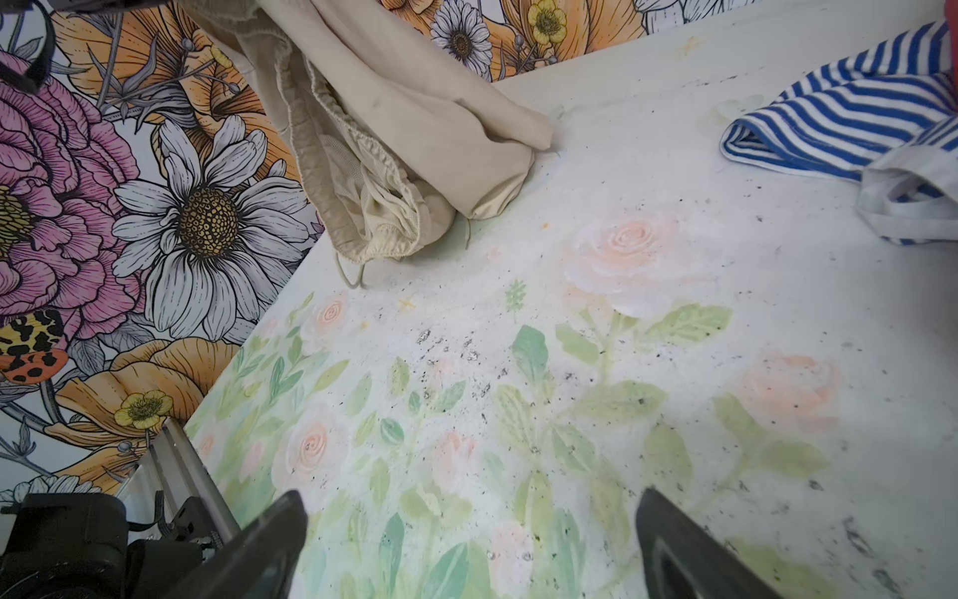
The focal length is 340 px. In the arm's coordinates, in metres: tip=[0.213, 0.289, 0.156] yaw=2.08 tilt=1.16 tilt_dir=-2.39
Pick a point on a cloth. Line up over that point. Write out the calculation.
Cloth: at (410, 142)
Spot straight below the gripper: (586, 544)
Gap right in the image ≈ -0.078 m
Gap up in the image ≈ 0.301 m
Image right, in the arm's axes = (cos(yaw), sin(yaw)) = (cos(2.08), sin(2.08)) = (-0.487, 0.873)
Image up, in the arm's axes = (-sin(yaw), cos(yaw)) = (-0.873, -0.487)
Move = gap right × image right + gap up × image up = -0.078 × (-0.487, 0.873) + 0.301 × (-0.873, -0.487) = (-0.225, -0.215) m
New position = tip + move = (0.213, 0.289) + (-0.225, -0.215) = (-0.012, 0.074) m
Length of the move = √((-0.225)² + (-0.215)²) = 0.311 m
Lined up to begin with (within 0.02 m)? 0.311 ≥ 0.02, so no
